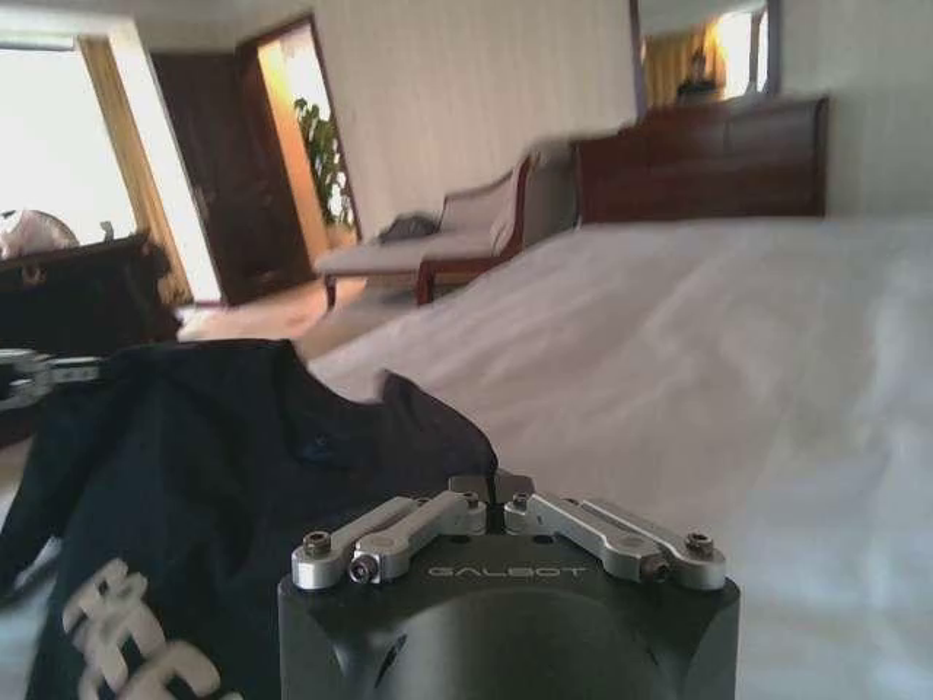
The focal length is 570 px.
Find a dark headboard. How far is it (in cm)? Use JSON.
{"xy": [739, 156], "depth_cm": 254.8}
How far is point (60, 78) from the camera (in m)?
4.334
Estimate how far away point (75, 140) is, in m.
4.419
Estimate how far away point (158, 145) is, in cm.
441.5
